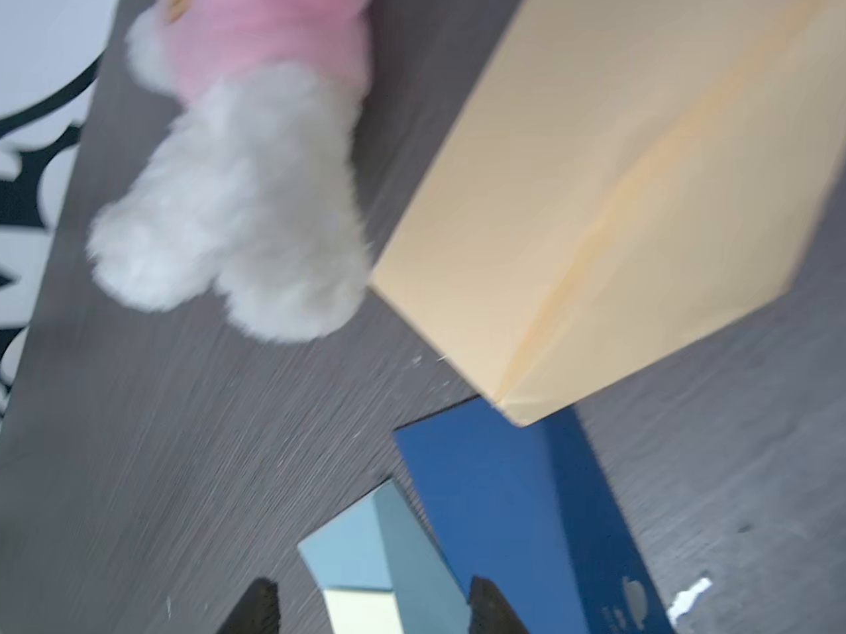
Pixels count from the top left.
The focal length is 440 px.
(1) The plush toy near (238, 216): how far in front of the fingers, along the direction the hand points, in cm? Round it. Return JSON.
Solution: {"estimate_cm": 13}
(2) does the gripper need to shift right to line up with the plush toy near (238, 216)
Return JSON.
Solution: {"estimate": false}
